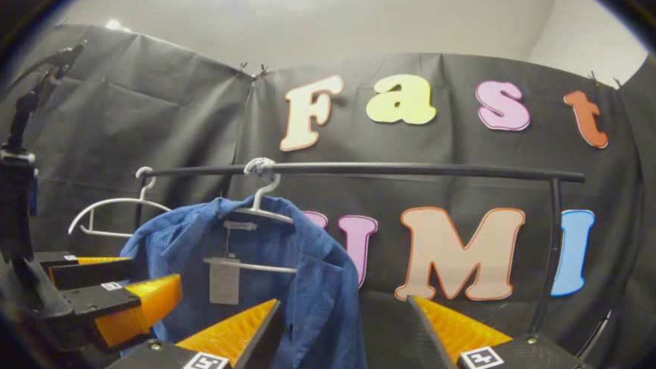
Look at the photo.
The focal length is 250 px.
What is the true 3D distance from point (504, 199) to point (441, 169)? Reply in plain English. About 0.429 meters apart.
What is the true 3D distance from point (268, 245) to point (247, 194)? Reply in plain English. About 0.579 meters apart.
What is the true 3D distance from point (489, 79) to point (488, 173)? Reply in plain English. About 0.717 meters apart.
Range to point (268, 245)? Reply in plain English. Roughly 0.383 meters.
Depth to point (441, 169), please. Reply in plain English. It's about 0.301 meters away.
